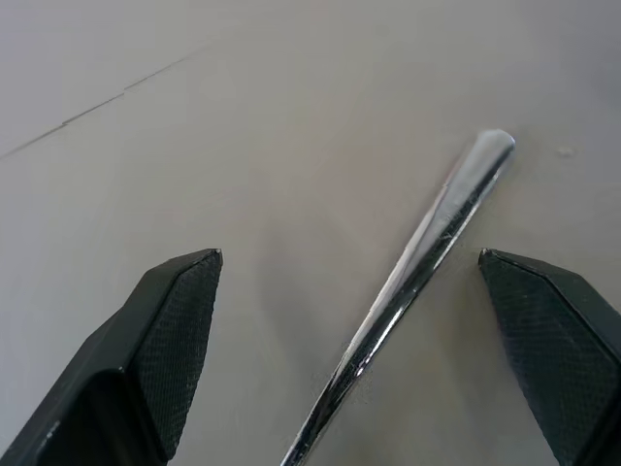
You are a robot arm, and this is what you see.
Find the depth of pixel (522, 183). Reply in plain English.
Answer: About 0.105 meters.
Is distance camera to the spoon located at (417, 277) smaller than 0.2 meters?
Answer: yes
How far are the spoon located at (417, 277) and pixel (453, 188) from each other? Reply in plain English.
Answer: About 0.029 meters, straight-line.
From where this photo was taken, how far away is pixel (234, 212)? Reply in plain English.
Answer: About 0.129 meters from the camera.
Checking: how far is pixel (450, 324) from pixel (245, 386)? Reply in plain English.
Answer: Around 0.056 meters.
How much distance separates the camera from pixel (453, 188)? Reply in plain English.
Answer: I'd say 0.110 meters.
How far away from the viewer does pixel (450, 324) sit? Reply in plain English.
Answer: Maybe 0.098 meters.
